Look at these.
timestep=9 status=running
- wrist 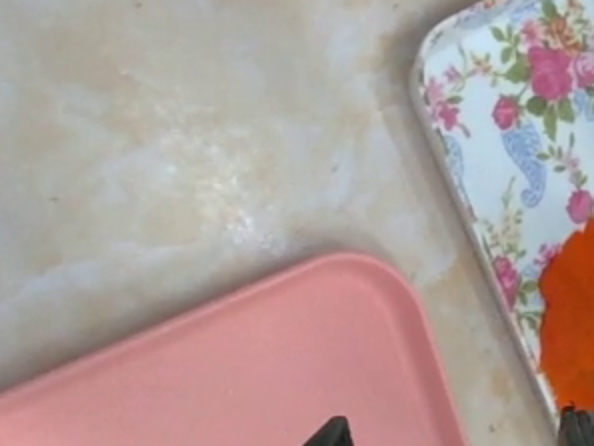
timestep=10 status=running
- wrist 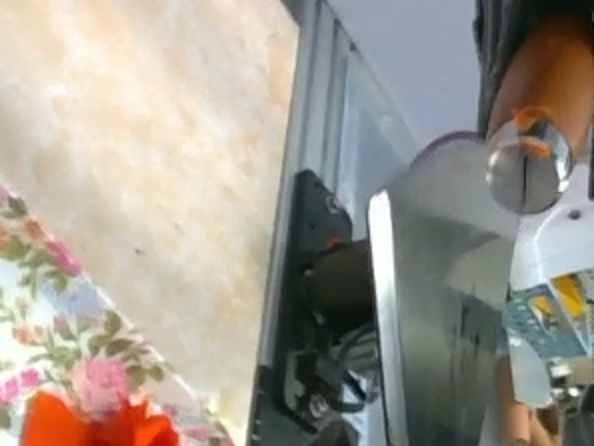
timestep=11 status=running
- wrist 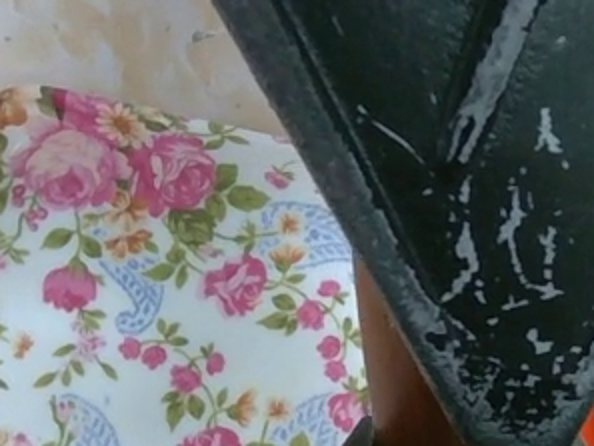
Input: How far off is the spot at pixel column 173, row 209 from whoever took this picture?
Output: approximately 11.3 inches
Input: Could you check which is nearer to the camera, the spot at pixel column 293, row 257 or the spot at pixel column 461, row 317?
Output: the spot at pixel column 461, row 317
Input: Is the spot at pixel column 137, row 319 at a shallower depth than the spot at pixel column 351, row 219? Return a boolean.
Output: false
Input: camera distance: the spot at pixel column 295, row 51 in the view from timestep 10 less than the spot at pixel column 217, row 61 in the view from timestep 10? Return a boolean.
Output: false
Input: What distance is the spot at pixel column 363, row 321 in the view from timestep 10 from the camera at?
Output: approximately 22.8 inches
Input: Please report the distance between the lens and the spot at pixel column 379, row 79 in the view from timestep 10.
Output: approximately 34.1 inches
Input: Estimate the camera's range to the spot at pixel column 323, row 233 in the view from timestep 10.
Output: approximately 25.1 inches
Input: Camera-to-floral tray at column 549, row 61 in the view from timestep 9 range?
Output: approximately 14.2 inches
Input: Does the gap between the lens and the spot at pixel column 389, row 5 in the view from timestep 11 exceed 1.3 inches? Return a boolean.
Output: true
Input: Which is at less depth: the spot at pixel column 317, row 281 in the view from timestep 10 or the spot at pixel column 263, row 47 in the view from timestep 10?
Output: the spot at pixel column 317, row 281 in the view from timestep 10
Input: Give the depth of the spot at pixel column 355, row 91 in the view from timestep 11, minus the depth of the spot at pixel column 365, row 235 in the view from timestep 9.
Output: -9.7 inches
